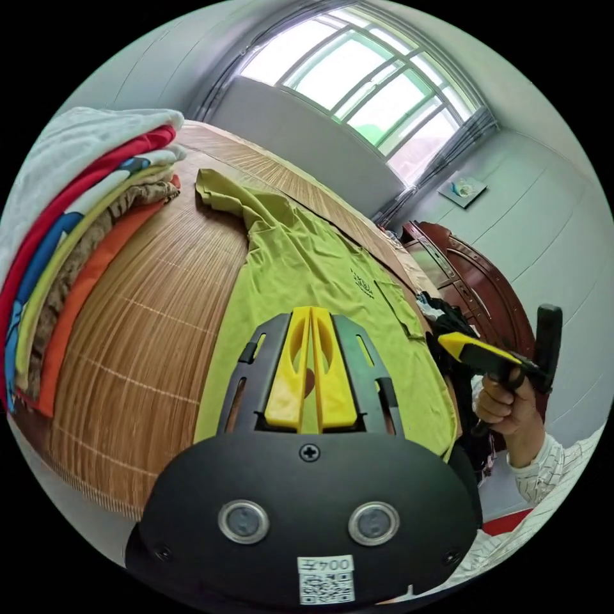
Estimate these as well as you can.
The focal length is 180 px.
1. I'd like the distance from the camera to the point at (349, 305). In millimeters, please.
352 millimeters
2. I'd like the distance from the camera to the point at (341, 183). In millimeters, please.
1791 millimeters
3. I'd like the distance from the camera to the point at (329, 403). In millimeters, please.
65 millimeters
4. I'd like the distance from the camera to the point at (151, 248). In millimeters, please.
159 millimeters
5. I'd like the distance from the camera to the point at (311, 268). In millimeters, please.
341 millimeters
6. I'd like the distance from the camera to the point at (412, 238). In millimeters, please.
1657 millimeters
